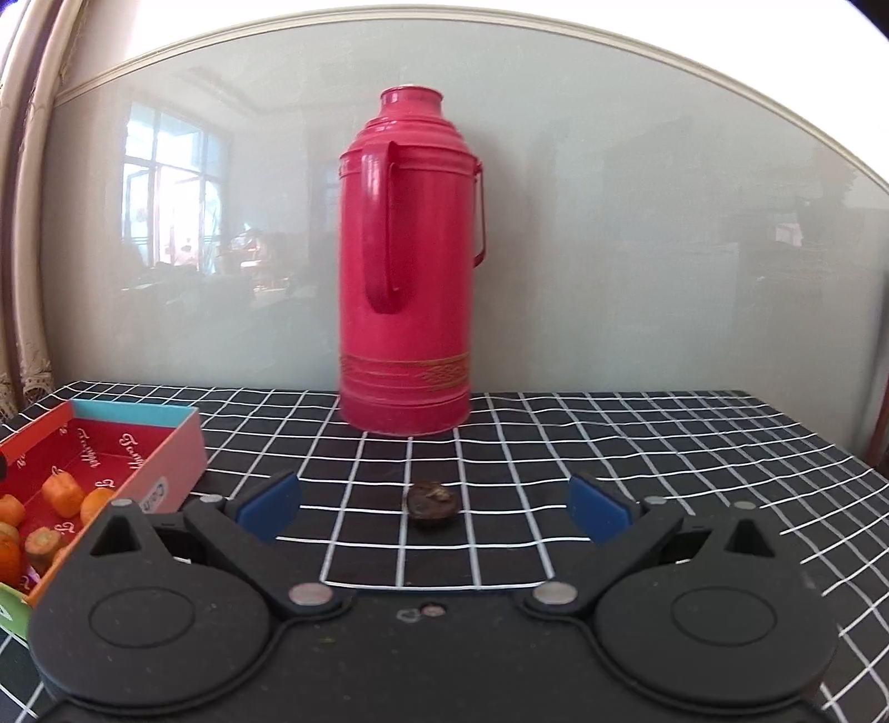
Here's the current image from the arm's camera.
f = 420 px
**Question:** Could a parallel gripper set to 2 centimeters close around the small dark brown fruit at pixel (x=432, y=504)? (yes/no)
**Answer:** No.

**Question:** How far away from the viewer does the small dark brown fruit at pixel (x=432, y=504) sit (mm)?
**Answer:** 268 millimeters from the camera.

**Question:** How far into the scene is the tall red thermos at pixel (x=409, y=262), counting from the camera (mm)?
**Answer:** It's roughly 359 millimeters from the lens.

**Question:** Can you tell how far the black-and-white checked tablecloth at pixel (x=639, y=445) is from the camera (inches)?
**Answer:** The black-and-white checked tablecloth at pixel (x=639, y=445) sits about 15 inches away.

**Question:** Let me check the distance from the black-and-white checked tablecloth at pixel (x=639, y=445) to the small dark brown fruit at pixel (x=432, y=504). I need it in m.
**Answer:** approx 0.25 meters

